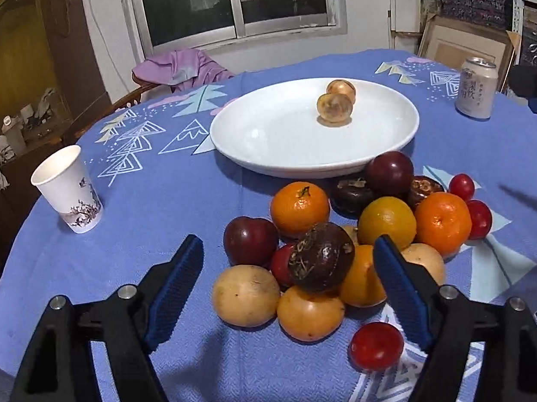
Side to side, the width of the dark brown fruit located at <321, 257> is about 3.1 centimeters.
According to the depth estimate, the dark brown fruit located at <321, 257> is 12.6 centimeters from the camera.
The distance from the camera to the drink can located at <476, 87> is 30.7 centimeters.
